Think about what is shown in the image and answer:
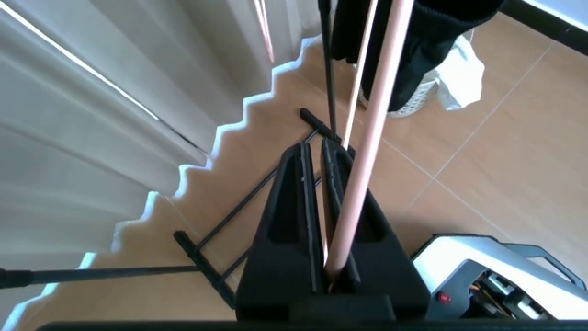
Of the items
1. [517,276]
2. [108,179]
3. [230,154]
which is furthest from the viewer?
[230,154]

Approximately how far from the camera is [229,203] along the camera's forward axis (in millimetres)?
1346

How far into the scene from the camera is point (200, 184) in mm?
1403

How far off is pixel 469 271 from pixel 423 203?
0.382 meters

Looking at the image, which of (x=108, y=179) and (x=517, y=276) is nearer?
(x=517, y=276)

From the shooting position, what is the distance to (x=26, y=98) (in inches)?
28.31

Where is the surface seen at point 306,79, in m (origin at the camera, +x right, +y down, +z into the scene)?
(0.064, -0.440, 1.484)

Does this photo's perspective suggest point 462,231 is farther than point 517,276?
Yes

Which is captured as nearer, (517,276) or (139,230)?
(517,276)

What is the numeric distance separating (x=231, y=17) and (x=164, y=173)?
2.282 ft

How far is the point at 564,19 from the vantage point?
1269 millimetres

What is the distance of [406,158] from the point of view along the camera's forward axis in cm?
127.4

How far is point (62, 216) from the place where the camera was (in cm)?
105.8

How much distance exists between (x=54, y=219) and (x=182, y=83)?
2.155 ft

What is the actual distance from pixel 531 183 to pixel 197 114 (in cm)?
135.6

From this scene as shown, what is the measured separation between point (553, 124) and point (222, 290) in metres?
1.501

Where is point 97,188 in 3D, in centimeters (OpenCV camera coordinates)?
(-71.8, 7.2, 108.7)

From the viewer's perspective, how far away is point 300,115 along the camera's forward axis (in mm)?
1413

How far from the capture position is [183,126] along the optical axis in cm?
119.8

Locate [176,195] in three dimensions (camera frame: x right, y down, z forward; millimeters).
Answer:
(-549, 127, 1405)

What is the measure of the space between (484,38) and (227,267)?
5.155ft

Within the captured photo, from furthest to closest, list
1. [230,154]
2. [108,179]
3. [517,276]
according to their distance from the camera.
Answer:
[230,154] → [108,179] → [517,276]

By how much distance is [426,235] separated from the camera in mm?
1157
